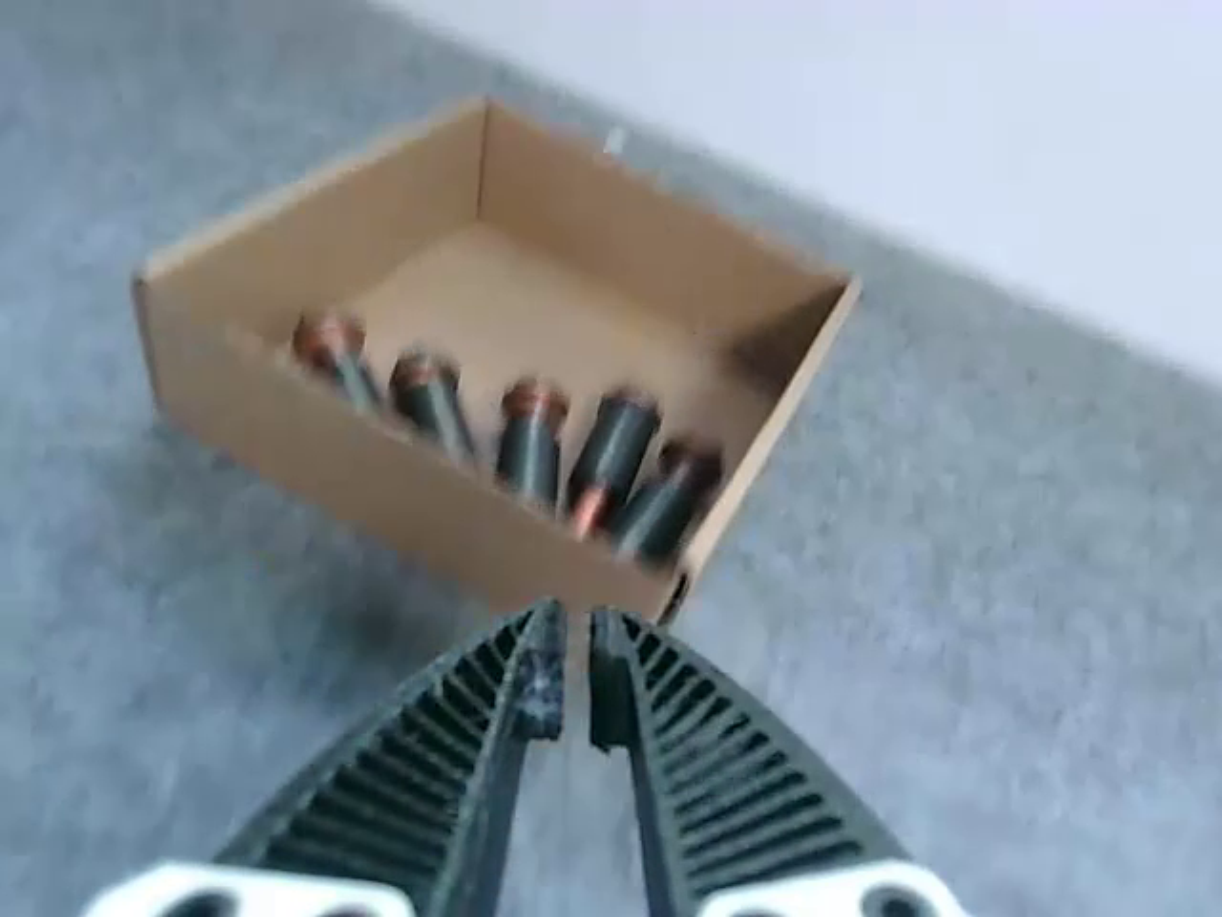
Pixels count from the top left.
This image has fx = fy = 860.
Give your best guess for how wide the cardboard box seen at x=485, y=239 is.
About 0.150 m.
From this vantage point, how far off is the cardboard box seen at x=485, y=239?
About 0.333 m.
